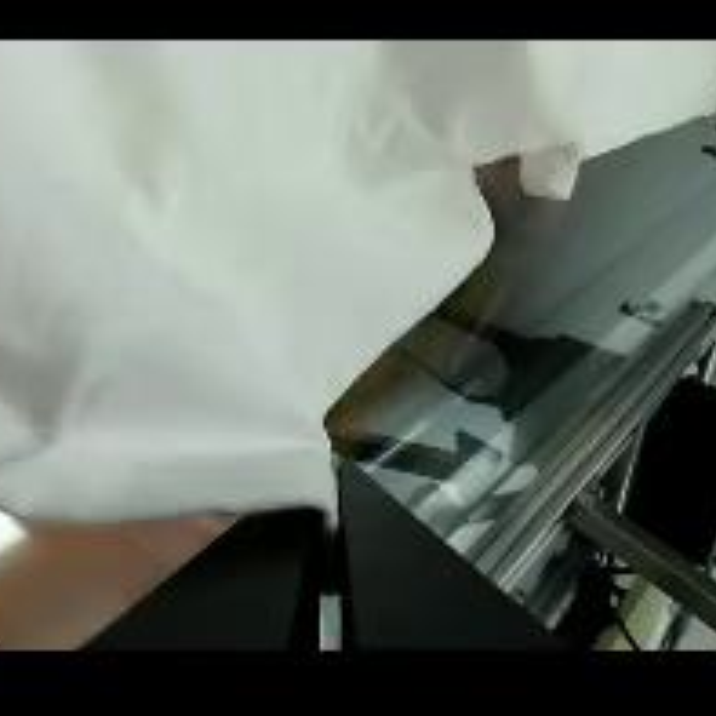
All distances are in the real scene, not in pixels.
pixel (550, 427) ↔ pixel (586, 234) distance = 12 cm
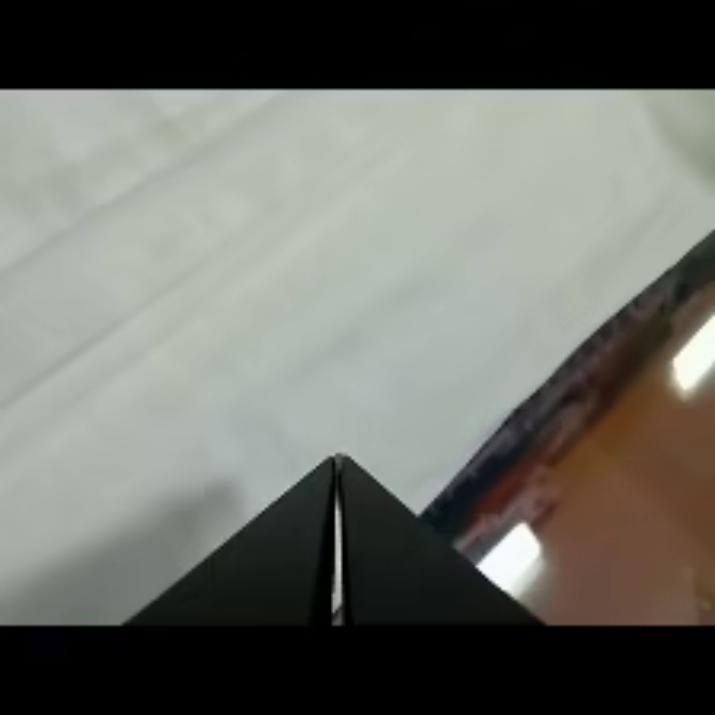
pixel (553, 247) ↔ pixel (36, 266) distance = 19 cm
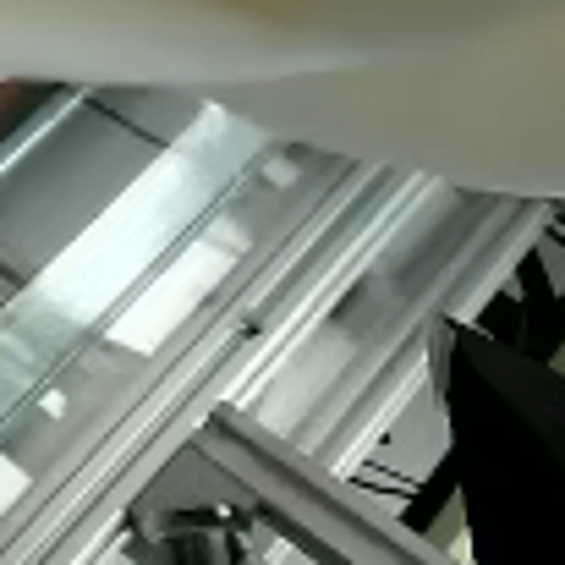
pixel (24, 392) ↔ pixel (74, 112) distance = 8 cm
